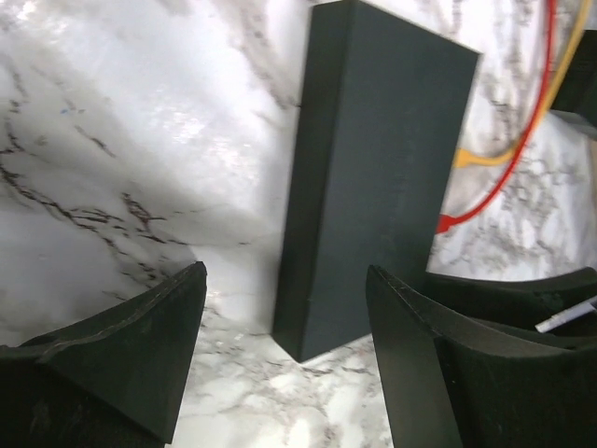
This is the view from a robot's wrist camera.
How far away does the surface at (57, 315) sit from the point where this was shot?
Answer: It's roughly 0.125 meters from the lens.
Estimate how far the surface at (385, 114) lies from the surface at (403, 167) in the physical scene.
Answer: I get 0.031 meters.
Find the distance between the surface at (385, 114) and the camera.
Answer: It's roughly 0.159 meters from the lens.
Range to the surface at (403, 167)?
Answer: It's about 0.179 meters away.
How far is the surface at (81, 271) from me, looking through this camera?
Answer: Its depth is about 0.125 meters.
Can you tell me which is farther away, the surface at (2, 226) or the surface at (559, 137)?
Answer: The surface at (559, 137) is more distant.
